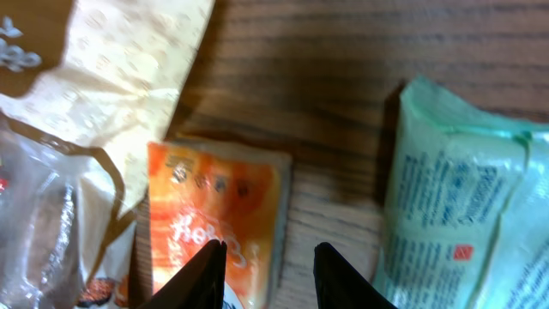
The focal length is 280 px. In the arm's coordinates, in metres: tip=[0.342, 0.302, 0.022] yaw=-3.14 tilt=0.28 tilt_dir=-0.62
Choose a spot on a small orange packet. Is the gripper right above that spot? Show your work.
Small orange packet: pixel (220, 181)
Going straight down, the gripper lands at: (275, 244)
Error right in the picture ≈ -0.019 m
Error up in the picture ≈ 0.023 m
Picture right, in the arm's axes = (cos(yaw), sin(yaw)) = (cos(-3.14), sin(-3.14)) = (-1.000, -0.002)
Picture up, in the arm's axes = (-sin(yaw), cos(yaw)) = (0.002, -1.000)
Move = error right × picture right + error up × picture up = -0.019 × (-1.000, -0.002) + 0.023 × (0.002, -1.000) = (0.019, -0.023) m
Target = tip + move = (0.342, 0.302) + (0.019, -0.023) = (0.361, 0.279) m
Length of the move = √(0.019² + (-0.023)²) = 0.030 m
Lined up (within 0.02 m)? 0.030 ≥ 0.02, so no
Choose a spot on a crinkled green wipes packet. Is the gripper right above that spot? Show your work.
Crinkled green wipes packet: pixel (464, 258)
Going straight down, the gripper lands at: (275, 244)
Error right in the picture ≈ 0.060 m
Error up in the picture ≈ 0.006 m (measured parallel to the ground, though from here the point appears below the landing spot)
Picture right, in the arm's axes = (cos(yaw), sin(yaw)) = (cos(-3.14), sin(-3.14)) = (-1.000, -0.002)
Picture up, in the arm's axes = (-sin(yaw), cos(yaw)) = (0.002, -1.000)
Move = error right × picture right + error up × picture up = 0.060 × (-1.000, -0.002) + 0.006 × (0.002, -1.000) = (-0.060, -0.006) m
Target = tip + move = (0.342, 0.302) + (-0.060, -0.006) = (0.282, 0.296) m
Length of the move = √((-0.060)² + (-0.006)²) = 0.060 m
Lined up (within 0.02 m)? 0.060 ≥ 0.02, so no
